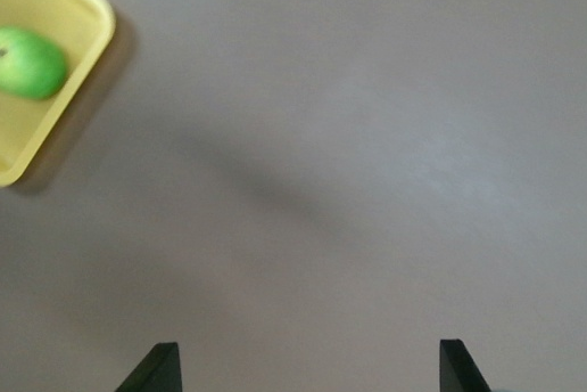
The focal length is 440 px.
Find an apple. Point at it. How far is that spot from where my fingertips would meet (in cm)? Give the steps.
Where the fingertips would meet: at (310, 348), depth ≈ 16.4 cm
Apple: at (21, 63), depth ≈ 47.3 cm
Forward = object depth - fingertip depth = 47.3 - 16.4 = 30.9 cm
Right of the fingertips ≈ -33.5 cm
Down from the fingertips ≈ -19.5 cm
Total distance = √(forward² + right² + down²) = √(30.9² + (-33.5)² + (-19.5)²) = 49.6 cm
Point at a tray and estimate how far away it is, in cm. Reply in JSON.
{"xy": [82, 60], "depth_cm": 51.2}
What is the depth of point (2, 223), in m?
0.56
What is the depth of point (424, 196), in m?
0.52
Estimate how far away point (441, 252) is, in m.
0.53
